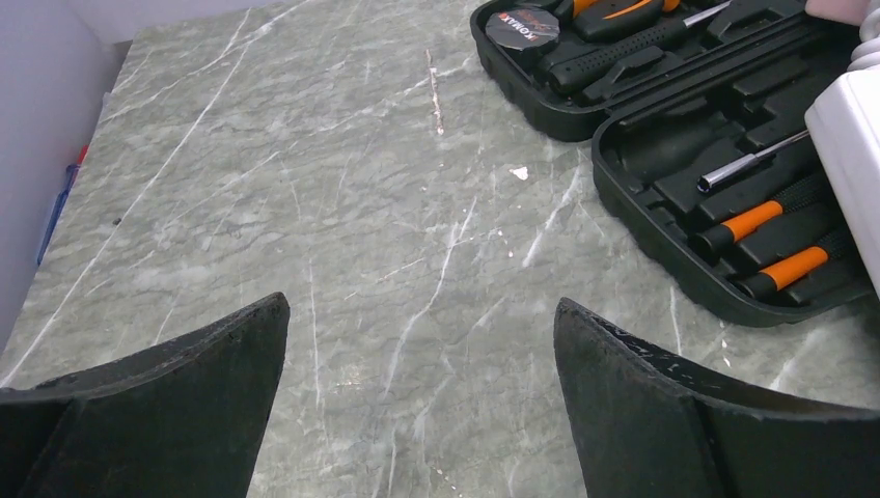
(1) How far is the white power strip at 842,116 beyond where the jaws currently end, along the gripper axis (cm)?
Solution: roughly 9.7 cm
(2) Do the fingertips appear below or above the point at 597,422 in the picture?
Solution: above
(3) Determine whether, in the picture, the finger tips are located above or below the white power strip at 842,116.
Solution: below
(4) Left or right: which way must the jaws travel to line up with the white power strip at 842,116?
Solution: right
